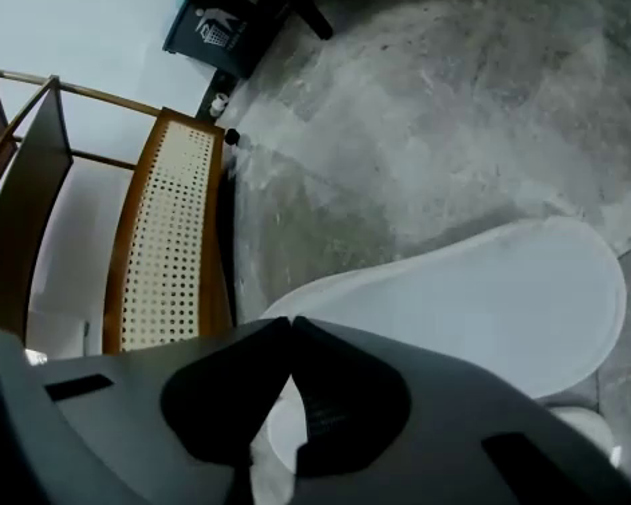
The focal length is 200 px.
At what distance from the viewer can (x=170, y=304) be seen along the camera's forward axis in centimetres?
24.0

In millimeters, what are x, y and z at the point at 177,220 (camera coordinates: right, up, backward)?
(-217, 46, -274)

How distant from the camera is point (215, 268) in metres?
0.30

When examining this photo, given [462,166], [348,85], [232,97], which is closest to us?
[462,166]

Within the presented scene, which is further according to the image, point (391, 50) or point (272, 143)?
point (272, 143)

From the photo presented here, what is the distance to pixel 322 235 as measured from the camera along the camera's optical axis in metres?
0.20

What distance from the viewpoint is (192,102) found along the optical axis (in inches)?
23.23

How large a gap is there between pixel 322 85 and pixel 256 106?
0.832 ft

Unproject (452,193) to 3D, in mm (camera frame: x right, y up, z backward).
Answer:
(92, 36, -119)

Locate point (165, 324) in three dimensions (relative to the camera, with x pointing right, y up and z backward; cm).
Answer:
(-19.7, -10.4, -22.7)

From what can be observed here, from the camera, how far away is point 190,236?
0.28 metres

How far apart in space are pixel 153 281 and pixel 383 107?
1.131 feet

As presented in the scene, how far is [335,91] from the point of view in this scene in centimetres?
20.3

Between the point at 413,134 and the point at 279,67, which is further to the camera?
the point at 279,67

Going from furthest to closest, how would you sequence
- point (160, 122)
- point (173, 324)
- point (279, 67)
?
point (279, 67), point (160, 122), point (173, 324)

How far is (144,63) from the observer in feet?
1.26

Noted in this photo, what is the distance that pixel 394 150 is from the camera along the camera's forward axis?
15.0 centimetres

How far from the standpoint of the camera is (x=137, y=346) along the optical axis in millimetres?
193

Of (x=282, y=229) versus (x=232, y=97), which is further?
(x=232, y=97)

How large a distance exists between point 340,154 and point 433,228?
0.389ft

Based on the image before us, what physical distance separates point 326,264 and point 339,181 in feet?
0.27

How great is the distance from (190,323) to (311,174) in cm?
26.2
